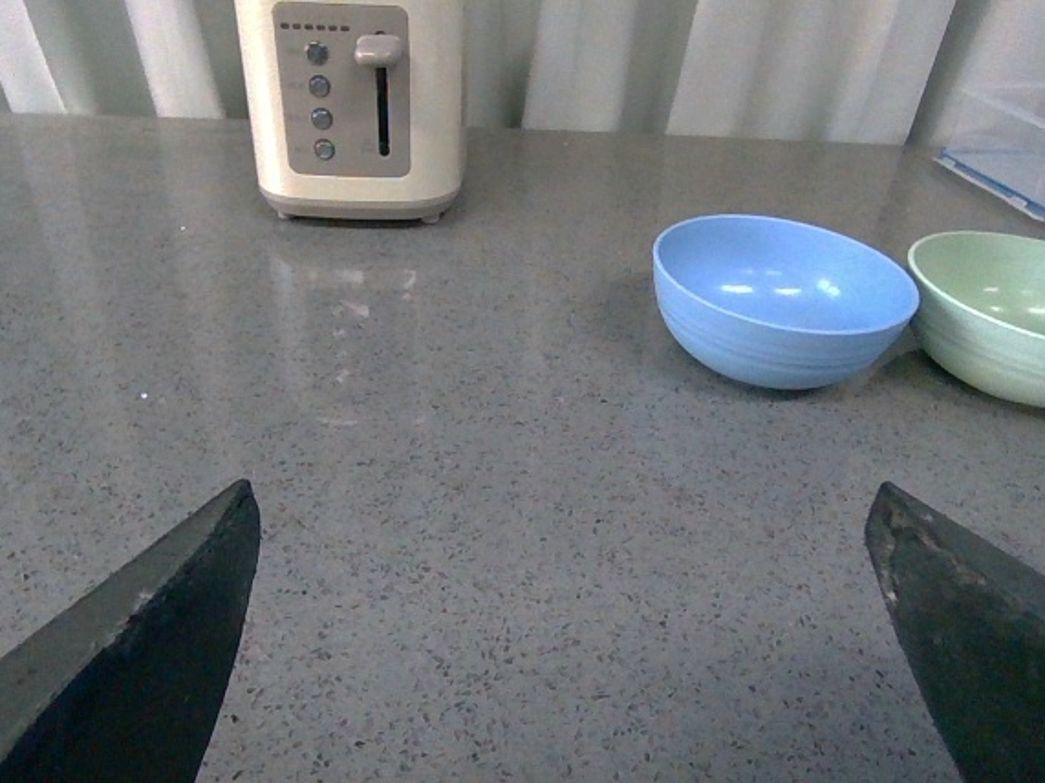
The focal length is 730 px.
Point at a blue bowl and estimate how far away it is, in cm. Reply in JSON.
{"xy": [778, 302], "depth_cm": 43.3}
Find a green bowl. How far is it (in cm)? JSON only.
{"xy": [1023, 289], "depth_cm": 43.4}
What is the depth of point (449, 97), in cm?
49.3
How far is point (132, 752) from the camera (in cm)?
7.1
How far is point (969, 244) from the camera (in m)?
0.434
